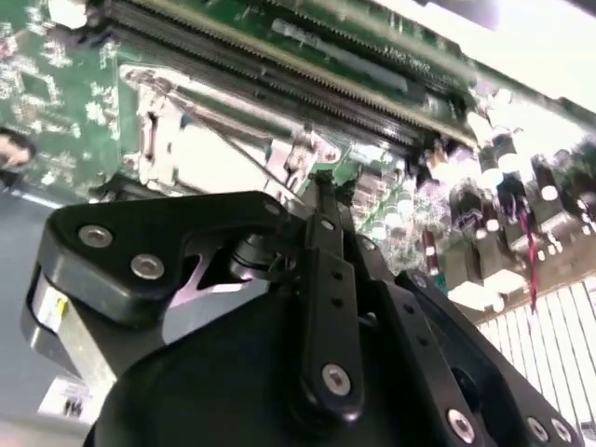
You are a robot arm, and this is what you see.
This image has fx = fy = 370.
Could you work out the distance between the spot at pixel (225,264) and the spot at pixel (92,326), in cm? 4.4 cm.
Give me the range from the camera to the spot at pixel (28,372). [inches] 7.4 in.
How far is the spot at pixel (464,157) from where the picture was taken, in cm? 14.1 cm.
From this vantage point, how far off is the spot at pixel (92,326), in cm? 6.8 cm.
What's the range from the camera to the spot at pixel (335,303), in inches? 3.2 in.
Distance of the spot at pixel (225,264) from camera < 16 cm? Yes.
